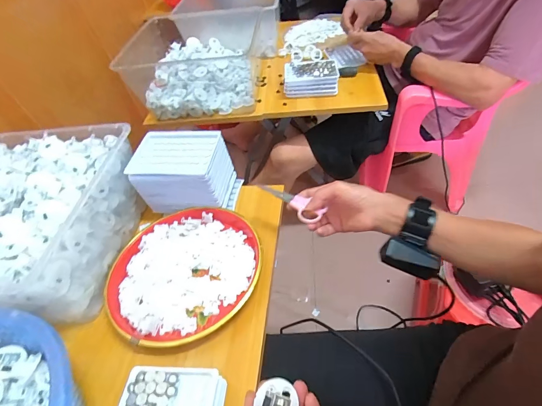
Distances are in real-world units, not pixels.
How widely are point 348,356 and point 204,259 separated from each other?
0.248 meters

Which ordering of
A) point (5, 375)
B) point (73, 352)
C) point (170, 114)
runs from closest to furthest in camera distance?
point (5, 375)
point (73, 352)
point (170, 114)

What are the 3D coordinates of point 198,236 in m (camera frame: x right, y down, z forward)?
(-0.115, 0.054, 0.523)

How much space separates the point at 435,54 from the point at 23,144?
0.890 meters

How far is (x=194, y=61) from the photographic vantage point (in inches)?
31.78

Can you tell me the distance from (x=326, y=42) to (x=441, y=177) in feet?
2.106

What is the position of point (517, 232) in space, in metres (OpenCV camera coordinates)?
(0.286, 0.034, 0.335)

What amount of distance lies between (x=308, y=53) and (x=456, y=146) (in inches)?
20.39

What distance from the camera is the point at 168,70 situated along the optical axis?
31.99 inches

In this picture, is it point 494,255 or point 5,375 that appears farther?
point 5,375

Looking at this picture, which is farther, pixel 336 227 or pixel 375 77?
pixel 375 77

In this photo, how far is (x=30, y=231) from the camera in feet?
1.362

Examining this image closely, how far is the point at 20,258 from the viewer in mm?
385

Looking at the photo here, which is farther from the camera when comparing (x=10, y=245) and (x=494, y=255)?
(x=10, y=245)

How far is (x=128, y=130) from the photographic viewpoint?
534 mm

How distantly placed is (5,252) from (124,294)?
0.462ft

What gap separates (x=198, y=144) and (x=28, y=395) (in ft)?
1.239

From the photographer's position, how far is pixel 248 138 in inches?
54.85

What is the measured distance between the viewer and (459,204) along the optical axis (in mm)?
1052

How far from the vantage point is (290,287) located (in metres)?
0.984

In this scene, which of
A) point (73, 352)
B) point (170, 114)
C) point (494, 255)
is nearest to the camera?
point (494, 255)

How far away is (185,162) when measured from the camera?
50.3 cm

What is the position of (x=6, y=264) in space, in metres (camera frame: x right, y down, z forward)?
(-0.291, 0.069, 0.382)
